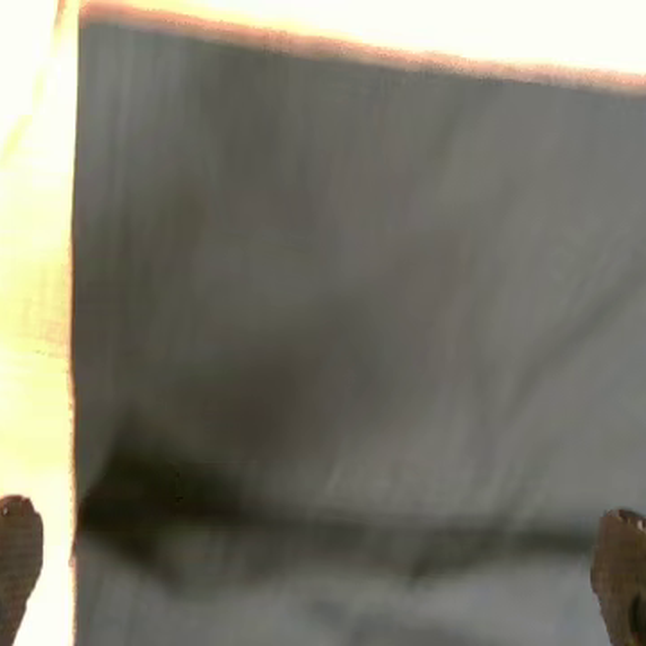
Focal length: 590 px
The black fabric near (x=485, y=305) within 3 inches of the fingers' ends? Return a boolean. false
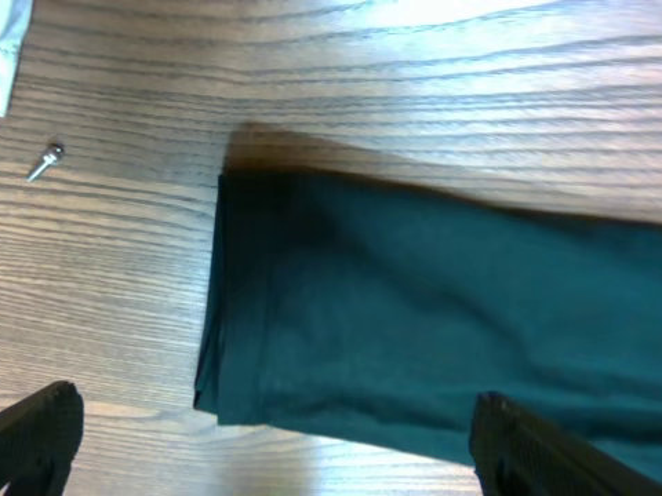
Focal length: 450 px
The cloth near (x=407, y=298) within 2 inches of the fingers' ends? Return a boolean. false
